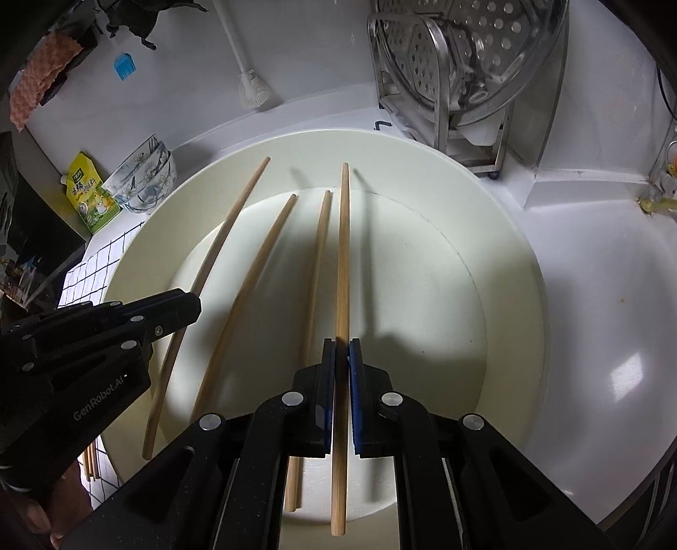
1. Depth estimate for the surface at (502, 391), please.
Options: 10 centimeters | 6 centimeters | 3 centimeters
10 centimeters
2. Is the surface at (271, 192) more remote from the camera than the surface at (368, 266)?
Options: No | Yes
Yes
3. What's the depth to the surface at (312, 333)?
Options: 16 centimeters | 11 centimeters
16 centimeters
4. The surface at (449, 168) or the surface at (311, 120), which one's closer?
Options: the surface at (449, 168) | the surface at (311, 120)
the surface at (449, 168)
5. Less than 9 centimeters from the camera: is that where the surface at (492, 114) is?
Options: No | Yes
No
